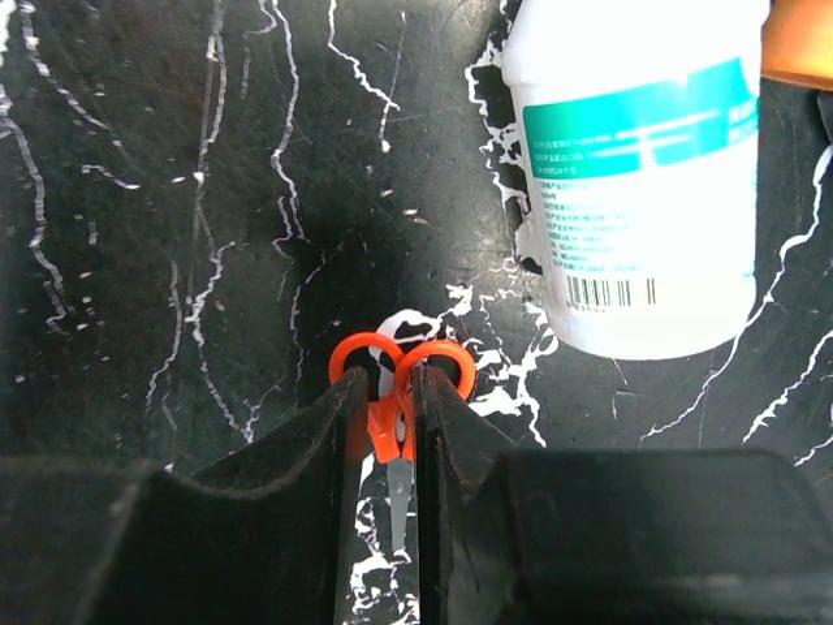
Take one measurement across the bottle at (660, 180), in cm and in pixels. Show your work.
Actual span ≈ 4.2 cm
Edges: (526, 180), (756, 180)
Span in pixels = 756 − 526 = 230 px
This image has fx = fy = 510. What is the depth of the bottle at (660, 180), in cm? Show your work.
Depth = focal length × actual span / span in pixels = 510 × 4.2 / 230 = 9.3 cm
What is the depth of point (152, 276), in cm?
14.0
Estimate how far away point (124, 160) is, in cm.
12.6
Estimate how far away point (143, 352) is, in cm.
15.0
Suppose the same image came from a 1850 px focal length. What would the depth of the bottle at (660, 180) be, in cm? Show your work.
Depth = focal length × actual span / span in pixels = 1850 × 4.2 / 230 = 33.8 cm
